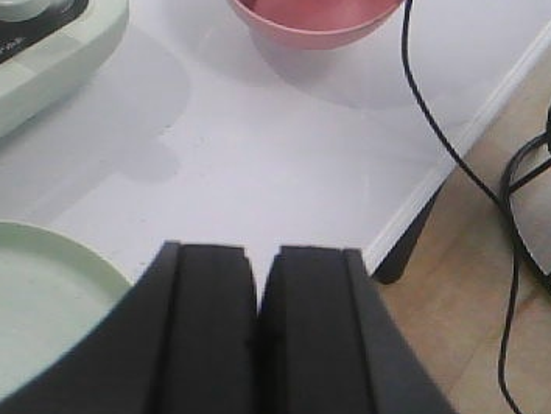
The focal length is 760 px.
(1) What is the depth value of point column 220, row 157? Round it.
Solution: 45 centimeters.
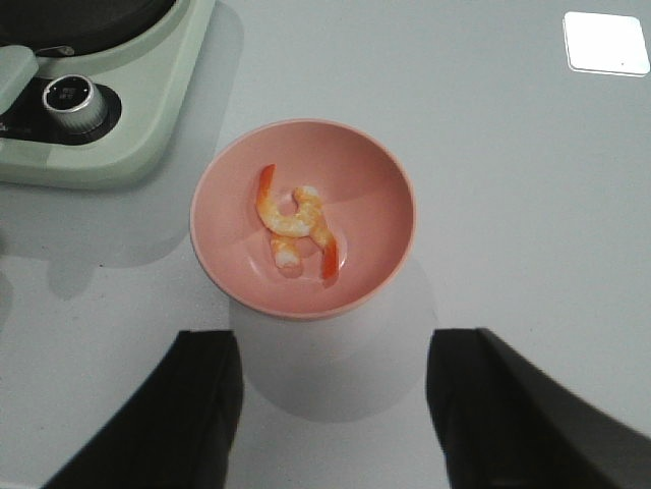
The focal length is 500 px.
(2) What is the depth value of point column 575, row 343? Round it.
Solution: 32 centimeters.
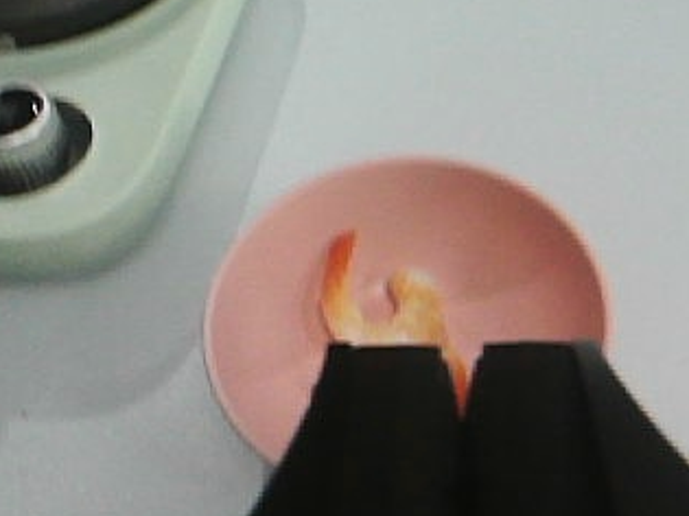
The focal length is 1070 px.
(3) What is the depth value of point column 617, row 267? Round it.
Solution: 43 centimeters.
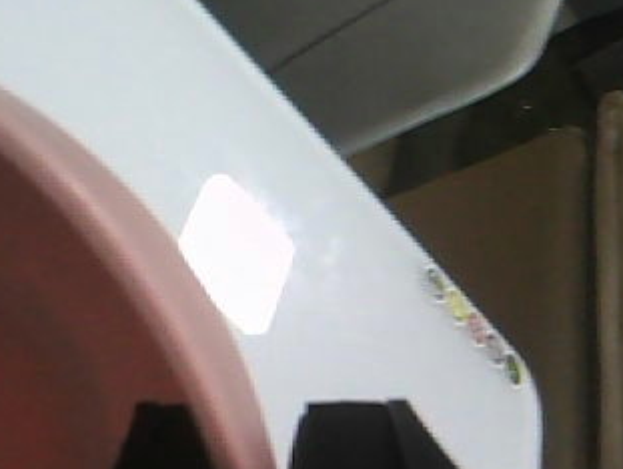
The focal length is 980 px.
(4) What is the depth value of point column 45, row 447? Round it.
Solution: 16 centimeters.
